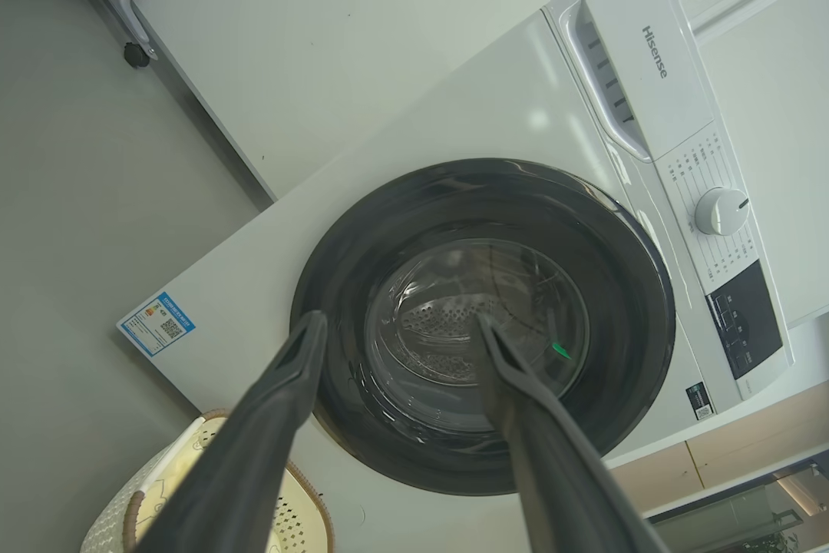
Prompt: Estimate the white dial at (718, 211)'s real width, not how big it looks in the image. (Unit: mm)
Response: 62

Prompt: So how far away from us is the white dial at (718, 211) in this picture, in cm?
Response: 42.3

